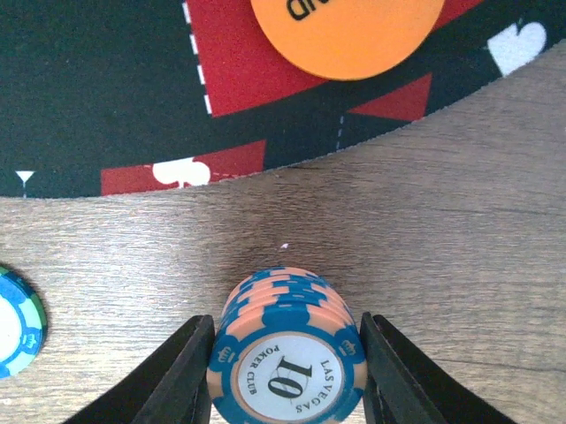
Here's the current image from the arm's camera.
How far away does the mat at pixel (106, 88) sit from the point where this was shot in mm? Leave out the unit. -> 90
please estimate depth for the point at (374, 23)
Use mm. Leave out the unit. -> 85
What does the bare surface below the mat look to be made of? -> It looks like wood, or something with a wood-grain finish.
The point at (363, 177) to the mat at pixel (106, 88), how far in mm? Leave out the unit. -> 74
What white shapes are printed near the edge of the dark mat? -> card suits, like a spade and a heart
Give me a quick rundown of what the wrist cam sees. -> The gripper's two dark fingers are around a stack of blue and orange poker chips with a 10 on top, over a wooden surface. A dark mat with red and white designs runs across the top, with an orange disc on it. Part of another blue and green chip shows at the left edge.
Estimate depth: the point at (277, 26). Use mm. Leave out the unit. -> 85
